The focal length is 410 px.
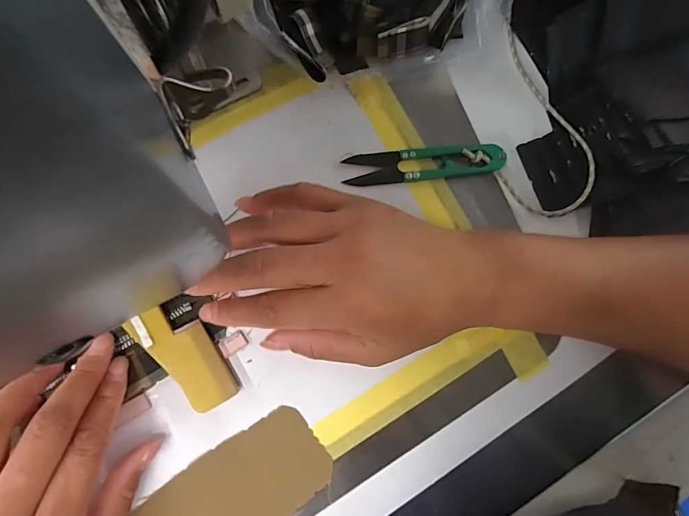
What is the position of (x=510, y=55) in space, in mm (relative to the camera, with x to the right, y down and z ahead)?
(117, -143, 283)

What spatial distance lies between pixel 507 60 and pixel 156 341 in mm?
292

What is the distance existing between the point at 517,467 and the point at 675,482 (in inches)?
4.08

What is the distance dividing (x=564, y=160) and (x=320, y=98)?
169 mm

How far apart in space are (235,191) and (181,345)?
95 mm

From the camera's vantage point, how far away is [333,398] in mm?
247

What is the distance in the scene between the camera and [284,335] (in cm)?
22.2

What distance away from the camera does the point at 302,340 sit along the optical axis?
0.220 metres

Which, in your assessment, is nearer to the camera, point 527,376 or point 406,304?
point 406,304

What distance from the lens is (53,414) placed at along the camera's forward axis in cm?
19.5

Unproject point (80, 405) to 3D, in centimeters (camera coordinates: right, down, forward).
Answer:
(-13.0, 7.3, 20.5)

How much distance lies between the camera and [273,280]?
19.3 centimetres

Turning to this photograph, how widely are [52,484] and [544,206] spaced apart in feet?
1.019

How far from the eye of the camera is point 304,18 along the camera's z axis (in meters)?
0.236

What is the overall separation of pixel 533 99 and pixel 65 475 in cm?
34.7

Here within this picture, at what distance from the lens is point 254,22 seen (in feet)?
0.765

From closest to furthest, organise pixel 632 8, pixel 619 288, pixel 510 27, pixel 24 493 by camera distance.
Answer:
pixel 24 493
pixel 619 288
pixel 632 8
pixel 510 27

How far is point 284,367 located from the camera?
24.8cm

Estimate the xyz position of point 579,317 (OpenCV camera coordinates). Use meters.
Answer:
(0.131, 0.033, 0.222)

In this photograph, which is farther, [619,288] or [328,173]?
[328,173]

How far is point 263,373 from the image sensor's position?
247mm

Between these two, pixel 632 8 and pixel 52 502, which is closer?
pixel 52 502

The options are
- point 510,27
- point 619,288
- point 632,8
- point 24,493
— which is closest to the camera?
point 24,493
